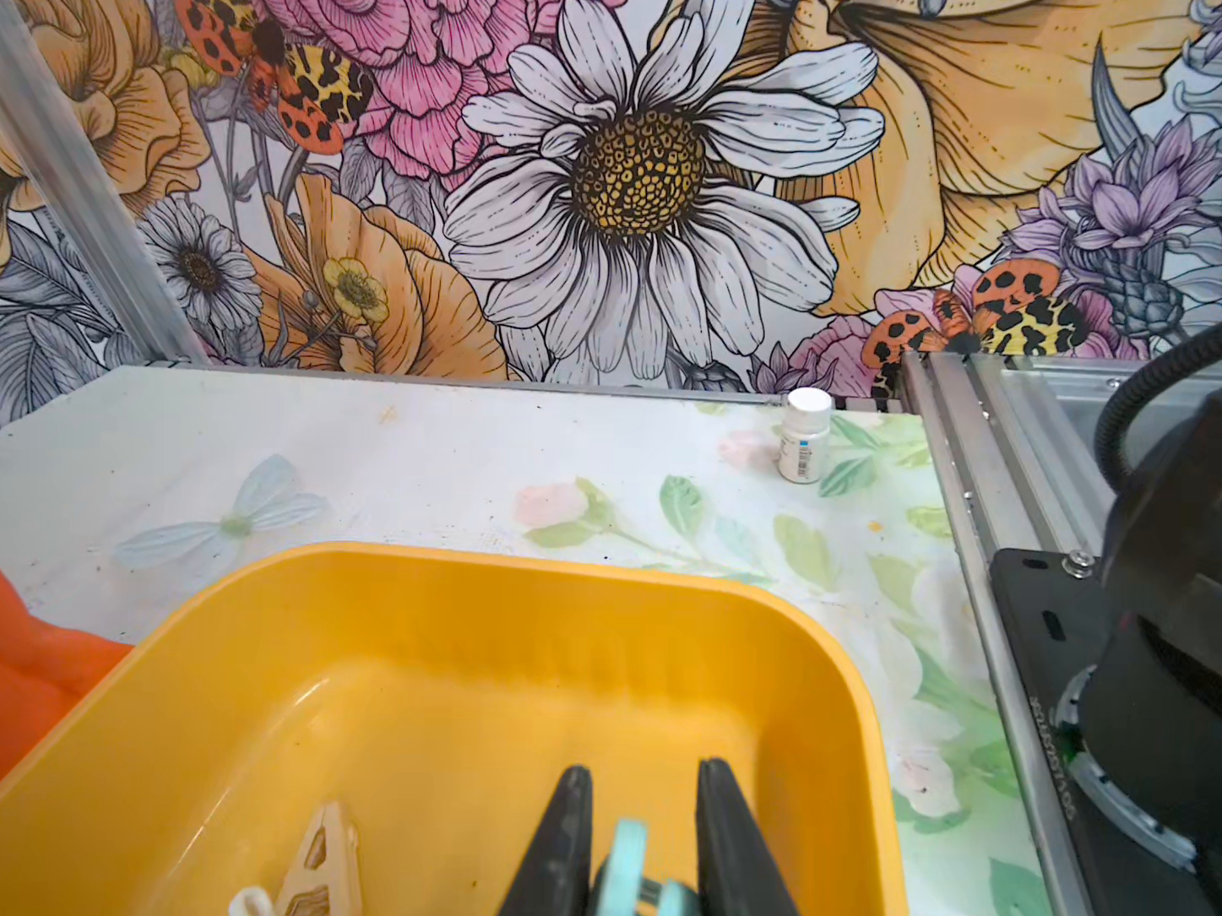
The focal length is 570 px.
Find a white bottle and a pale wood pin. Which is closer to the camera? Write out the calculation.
White bottle: pixel (805, 434), depth ≈ 33.0 cm
Pale wood pin: pixel (323, 864), depth ≈ 18.7 cm
Compare the depths: 18.7 < 33.0
Closer to the camera: pale wood pin
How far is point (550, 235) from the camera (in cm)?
46.0
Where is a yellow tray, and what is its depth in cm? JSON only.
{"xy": [513, 571], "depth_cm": 21.9}
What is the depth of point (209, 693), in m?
0.213
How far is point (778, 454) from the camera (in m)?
0.367
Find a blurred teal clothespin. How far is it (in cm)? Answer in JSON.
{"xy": [644, 902], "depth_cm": 7.0}
